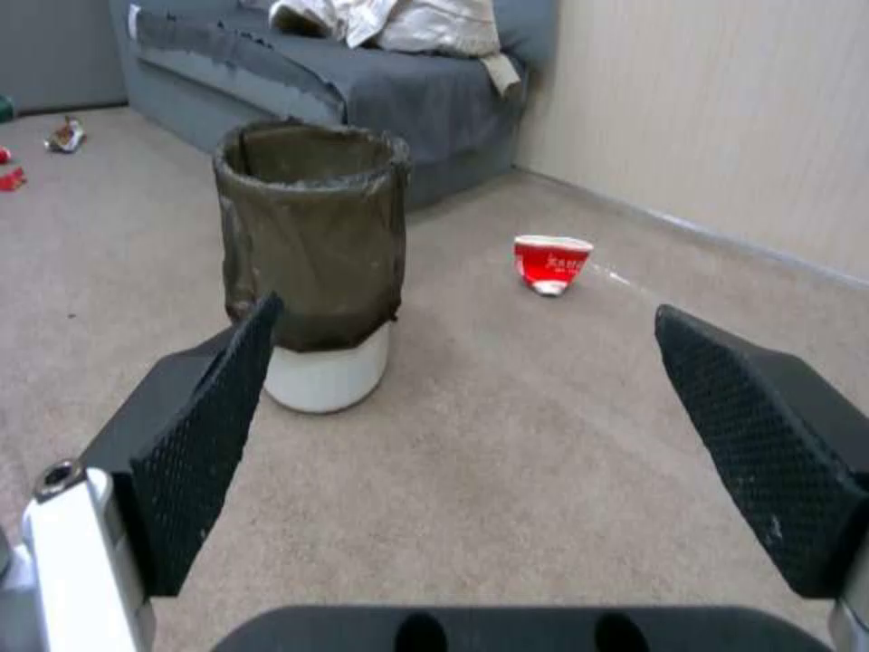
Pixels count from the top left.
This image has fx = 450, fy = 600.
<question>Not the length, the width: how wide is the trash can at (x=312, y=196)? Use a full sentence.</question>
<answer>Width-wise, the trash can at (x=312, y=196) comes in at 23 cm.</answer>
